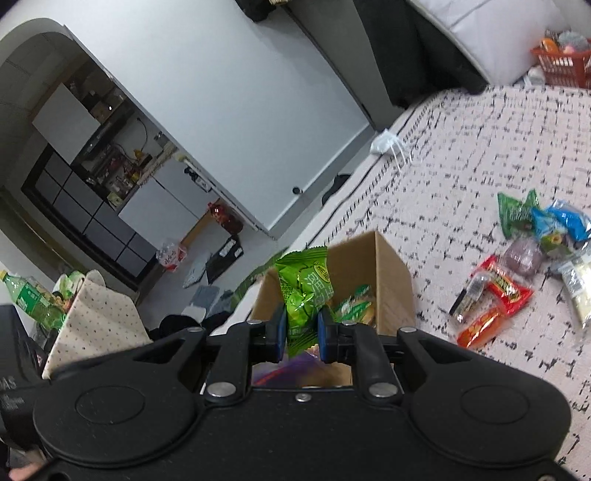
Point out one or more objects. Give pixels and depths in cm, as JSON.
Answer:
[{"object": "green snack packet", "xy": [303, 292], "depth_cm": 13.7}, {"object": "cardboard box", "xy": [388, 274], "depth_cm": 24.1}]

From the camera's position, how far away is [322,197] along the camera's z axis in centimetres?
151.7

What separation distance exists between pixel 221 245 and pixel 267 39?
1.409 metres

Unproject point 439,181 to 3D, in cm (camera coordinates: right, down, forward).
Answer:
(20.4, -9.3, 36.9)

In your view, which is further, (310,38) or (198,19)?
(310,38)

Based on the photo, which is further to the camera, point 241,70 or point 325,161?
point 325,161

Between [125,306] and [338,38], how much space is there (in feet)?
5.000

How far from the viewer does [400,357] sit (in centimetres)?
8.2

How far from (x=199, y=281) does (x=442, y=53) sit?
1.879 meters

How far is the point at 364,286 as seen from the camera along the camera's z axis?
324mm

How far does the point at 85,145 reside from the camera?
1.962 meters

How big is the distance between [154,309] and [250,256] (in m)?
1.277

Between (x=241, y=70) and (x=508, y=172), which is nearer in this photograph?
(x=508, y=172)

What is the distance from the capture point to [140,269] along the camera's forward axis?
9.540ft

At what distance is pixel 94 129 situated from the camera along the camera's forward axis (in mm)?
1885

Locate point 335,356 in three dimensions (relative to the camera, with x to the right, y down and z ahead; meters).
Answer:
(0.012, 0.041, 0.095)

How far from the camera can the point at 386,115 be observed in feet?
4.723

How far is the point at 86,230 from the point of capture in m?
2.469
